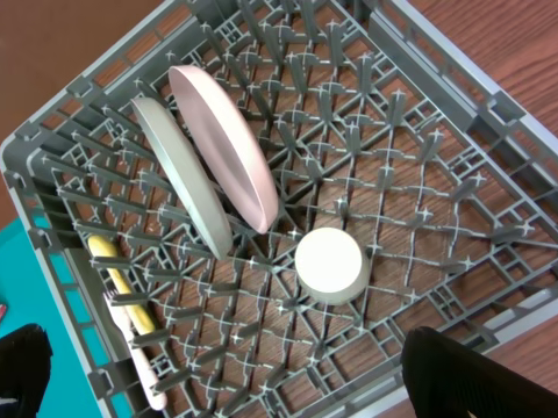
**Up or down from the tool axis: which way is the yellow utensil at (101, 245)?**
down

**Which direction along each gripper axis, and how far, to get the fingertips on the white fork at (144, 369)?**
0.099 meters to the left, then 0.295 meters down, then 0.258 meters forward

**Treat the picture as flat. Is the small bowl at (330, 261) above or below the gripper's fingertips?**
above

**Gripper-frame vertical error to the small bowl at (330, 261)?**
0.109 meters down

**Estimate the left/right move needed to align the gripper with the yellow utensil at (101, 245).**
0.167 meters to the left

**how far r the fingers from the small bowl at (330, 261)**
0.251 meters

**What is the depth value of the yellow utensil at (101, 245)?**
0.501 meters

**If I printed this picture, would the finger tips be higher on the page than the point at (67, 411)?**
yes

